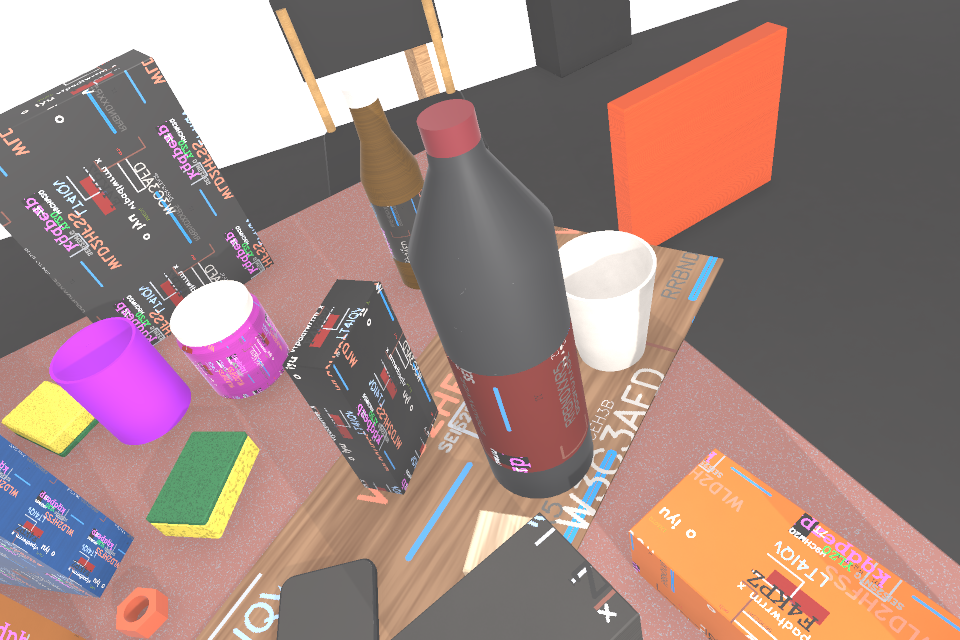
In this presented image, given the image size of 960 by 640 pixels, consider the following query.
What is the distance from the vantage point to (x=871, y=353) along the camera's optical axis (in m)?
1.542

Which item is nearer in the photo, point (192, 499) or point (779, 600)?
point (779, 600)

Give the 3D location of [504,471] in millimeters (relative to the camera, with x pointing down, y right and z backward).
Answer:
(117, 19, -499)

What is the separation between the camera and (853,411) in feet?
4.753

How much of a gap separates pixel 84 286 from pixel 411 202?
359mm

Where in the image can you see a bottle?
[385,172]

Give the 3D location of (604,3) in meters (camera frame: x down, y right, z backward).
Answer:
(-1.342, 0.528, -2.749)

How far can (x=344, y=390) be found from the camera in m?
0.447

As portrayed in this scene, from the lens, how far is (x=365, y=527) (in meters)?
0.529

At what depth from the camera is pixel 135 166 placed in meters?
0.667

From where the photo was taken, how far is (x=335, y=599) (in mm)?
483

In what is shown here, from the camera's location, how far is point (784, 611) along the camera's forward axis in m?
0.368

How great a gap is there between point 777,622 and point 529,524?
0.172 m

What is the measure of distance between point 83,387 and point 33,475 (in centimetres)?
12.1

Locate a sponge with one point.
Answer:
[204,484]

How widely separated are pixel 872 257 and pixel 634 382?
1.512m

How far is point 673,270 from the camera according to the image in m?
0.655

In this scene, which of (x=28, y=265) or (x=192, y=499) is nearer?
(x=192, y=499)

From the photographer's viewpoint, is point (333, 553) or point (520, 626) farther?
point (333, 553)
